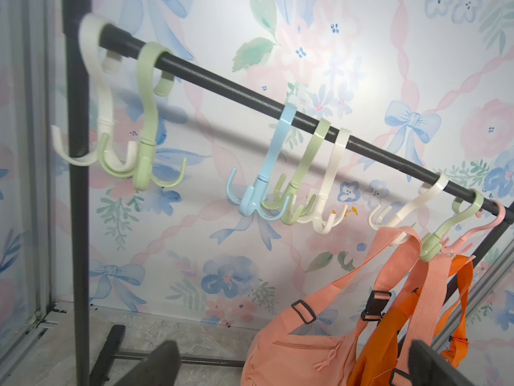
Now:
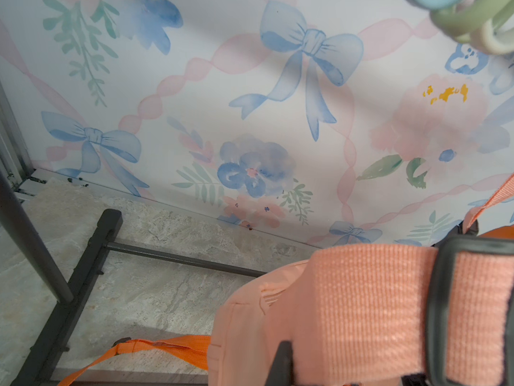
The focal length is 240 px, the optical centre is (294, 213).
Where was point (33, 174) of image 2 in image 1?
[55, 306]
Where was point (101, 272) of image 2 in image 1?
[108, 378]
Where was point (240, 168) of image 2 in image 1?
[218, 277]
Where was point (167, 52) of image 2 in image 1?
[171, 214]
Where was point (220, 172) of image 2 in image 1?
[203, 282]
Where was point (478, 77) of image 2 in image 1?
[358, 202]
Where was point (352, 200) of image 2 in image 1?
[306, 288]
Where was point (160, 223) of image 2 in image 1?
[154, 331]
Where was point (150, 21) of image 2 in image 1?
[162, 201]
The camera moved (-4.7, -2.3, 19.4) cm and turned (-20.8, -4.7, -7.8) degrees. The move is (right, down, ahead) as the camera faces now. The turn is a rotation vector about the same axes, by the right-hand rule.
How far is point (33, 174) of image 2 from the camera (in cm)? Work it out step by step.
Same point in image 1: (55, 306)
Lens distortion: small, but non-square pixels can throw off triangulation
Depth ≈ 43.6 cm
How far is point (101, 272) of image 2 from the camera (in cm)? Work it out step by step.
Same point in image 1: (108, 378)
Lens distortion: small, but non-square pixels can throw off triangulation
Depth ≈ 38.2 cm
